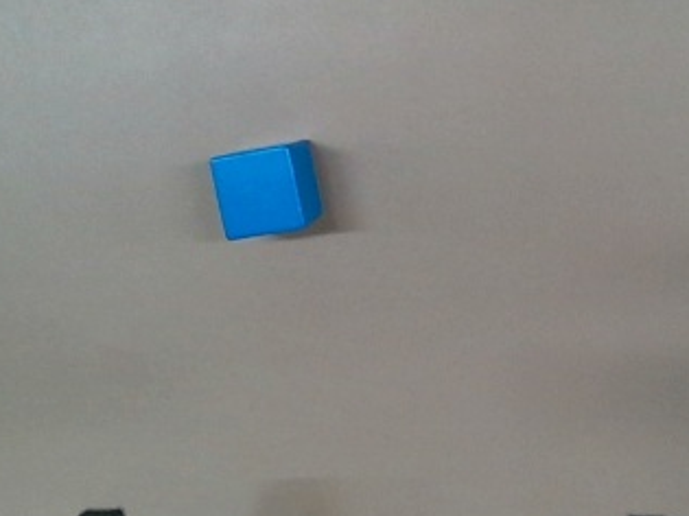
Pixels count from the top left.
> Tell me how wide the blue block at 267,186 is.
roughly 6.0 cm
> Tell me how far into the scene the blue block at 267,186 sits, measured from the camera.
roughly 49.4 cm
